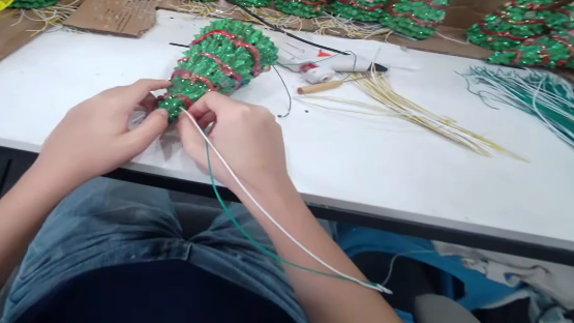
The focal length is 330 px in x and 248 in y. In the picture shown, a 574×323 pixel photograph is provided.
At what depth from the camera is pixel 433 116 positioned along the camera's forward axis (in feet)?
1.393

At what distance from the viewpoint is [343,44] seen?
0.515 metres

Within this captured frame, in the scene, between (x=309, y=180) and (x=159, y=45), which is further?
(x=159, y=45)

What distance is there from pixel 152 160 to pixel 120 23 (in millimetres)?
309

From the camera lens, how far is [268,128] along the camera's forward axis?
0.254m

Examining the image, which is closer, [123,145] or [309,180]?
[123,145]

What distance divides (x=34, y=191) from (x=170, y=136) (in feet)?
0.396

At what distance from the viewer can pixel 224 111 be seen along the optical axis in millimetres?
240

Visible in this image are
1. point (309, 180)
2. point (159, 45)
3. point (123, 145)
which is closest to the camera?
point (123, 145)

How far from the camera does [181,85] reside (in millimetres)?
282

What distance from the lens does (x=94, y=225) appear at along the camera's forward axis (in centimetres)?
42.5

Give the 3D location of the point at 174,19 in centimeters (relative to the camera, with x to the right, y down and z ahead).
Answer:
(-17.3, -30.2, 46.4)

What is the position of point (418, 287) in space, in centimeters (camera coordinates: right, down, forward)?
(32.4, 42.1, 121.3)

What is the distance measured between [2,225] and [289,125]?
0.887 ft

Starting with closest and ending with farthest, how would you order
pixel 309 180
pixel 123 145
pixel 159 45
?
pixel 123 145 < pixel 309 180 < pixel 159 45

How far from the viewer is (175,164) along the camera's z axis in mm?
274

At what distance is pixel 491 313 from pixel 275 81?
94.1 centimetres

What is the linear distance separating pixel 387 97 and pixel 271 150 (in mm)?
254

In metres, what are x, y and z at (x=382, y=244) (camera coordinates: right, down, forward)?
(0.155, 0.182, 0.753)

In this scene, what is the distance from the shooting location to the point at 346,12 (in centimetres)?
60.6

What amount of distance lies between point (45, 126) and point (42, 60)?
0.434ft

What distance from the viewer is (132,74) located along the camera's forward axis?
0.336 metres
